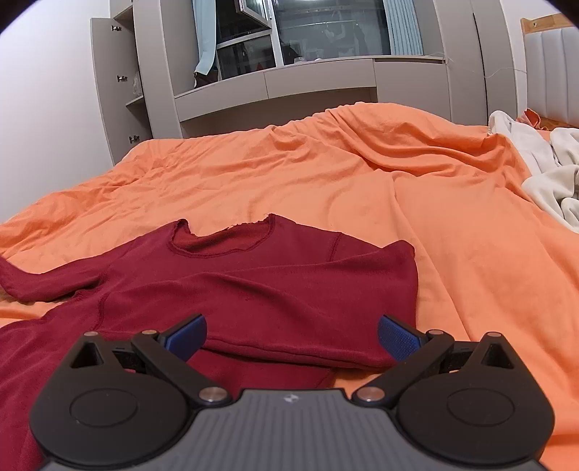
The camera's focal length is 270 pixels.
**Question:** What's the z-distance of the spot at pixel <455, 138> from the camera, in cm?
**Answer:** Maybe 52.0 cm.

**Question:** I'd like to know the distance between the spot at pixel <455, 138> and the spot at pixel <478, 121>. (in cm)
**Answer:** Around 121.6 cm, point to point.

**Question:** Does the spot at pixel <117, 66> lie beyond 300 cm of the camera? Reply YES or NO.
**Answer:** NO.

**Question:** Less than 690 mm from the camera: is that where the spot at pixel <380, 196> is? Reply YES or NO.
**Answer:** YES.

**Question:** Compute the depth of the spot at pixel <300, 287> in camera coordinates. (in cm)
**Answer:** It's roughly 25.1 cm from the lens.

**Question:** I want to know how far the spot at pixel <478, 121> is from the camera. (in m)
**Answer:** Around 1.255 m.

